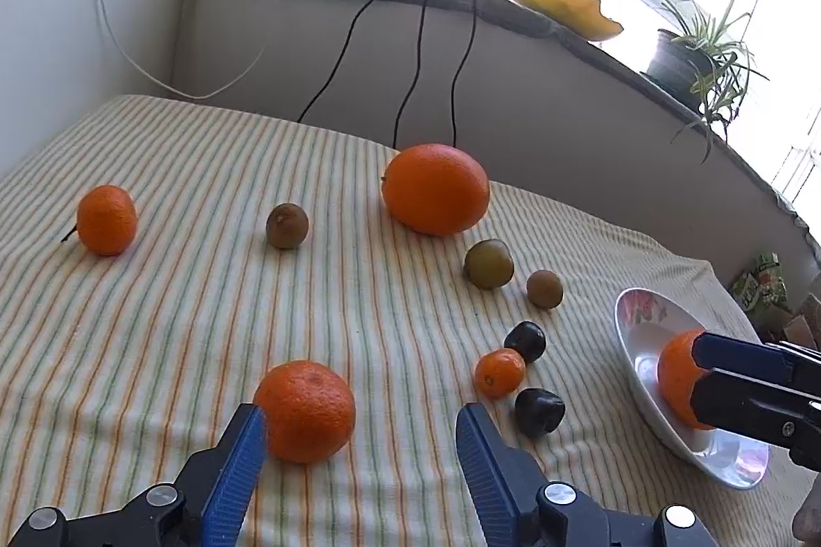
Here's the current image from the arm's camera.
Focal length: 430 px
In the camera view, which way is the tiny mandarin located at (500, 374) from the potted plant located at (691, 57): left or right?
left
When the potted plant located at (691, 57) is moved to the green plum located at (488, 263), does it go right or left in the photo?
left
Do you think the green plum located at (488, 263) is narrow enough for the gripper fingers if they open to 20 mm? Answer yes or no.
no
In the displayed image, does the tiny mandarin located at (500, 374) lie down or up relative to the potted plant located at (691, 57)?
down
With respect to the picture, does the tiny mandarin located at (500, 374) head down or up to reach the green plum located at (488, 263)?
up
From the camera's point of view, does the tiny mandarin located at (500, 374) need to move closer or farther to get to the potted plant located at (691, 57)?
farther
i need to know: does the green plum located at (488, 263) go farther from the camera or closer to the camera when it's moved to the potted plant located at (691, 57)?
farther
